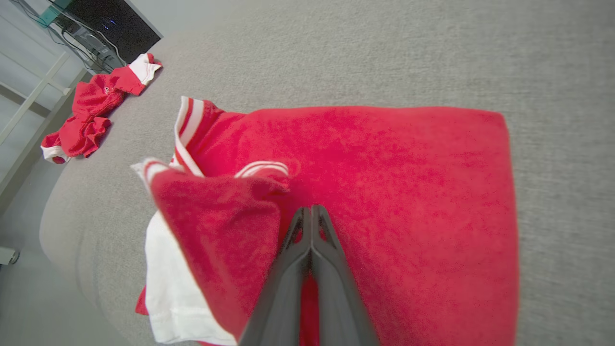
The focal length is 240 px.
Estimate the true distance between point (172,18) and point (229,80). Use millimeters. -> 800 mm
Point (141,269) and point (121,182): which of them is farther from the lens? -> point (121,182)
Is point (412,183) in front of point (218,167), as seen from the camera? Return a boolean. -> true
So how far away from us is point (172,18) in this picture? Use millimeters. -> 773 mm
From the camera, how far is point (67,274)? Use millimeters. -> 260 mm
